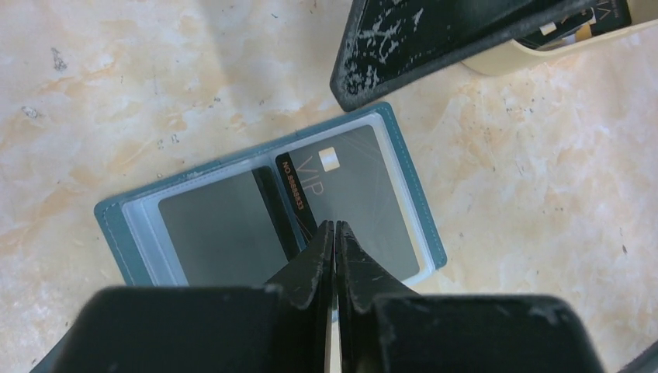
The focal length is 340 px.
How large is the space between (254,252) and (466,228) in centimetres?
13.5

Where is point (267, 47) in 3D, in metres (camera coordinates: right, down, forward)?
(-0.036, -0.074, 0.177)

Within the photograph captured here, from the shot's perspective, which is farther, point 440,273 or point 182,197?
point 440,273

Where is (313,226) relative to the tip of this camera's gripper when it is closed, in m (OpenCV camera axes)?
(-0.011, 0.001, 0.020)

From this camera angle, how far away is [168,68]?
0.530 feet

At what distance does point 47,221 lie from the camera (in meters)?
0.145

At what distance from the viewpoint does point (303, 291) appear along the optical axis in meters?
0.076

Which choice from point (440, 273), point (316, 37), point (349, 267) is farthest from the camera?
point (440, 273)

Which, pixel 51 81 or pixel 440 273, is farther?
pixel 440 273

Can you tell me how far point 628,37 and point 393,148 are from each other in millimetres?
243

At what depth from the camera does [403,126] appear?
202mm

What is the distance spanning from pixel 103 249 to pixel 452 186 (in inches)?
7.60

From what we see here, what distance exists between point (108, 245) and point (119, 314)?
0.146m

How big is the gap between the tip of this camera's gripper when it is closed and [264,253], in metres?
0.039

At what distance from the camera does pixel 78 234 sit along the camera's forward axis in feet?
0.487

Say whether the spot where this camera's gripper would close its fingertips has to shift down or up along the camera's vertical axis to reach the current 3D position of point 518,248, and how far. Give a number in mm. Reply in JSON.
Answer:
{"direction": "down", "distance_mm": 23}

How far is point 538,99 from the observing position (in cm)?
23.9

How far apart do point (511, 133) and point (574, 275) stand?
119 millimetres

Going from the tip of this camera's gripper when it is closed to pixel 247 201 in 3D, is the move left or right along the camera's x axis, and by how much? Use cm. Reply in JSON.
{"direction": "left", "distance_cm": 4.2}

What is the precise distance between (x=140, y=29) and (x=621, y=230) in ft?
1.166

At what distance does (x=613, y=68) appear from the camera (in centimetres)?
26.5

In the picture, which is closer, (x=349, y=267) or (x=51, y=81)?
(x=349, y=267)

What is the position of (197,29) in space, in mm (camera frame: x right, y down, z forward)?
(-68, -78, 166)

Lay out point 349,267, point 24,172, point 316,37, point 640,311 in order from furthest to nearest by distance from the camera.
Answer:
point 640,311
point 316,37
point 24,172
point 349,267

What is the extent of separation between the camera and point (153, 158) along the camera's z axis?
0.159 metres

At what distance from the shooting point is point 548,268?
0.783 ft

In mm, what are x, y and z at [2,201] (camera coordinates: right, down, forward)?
(-140, 6, 140)
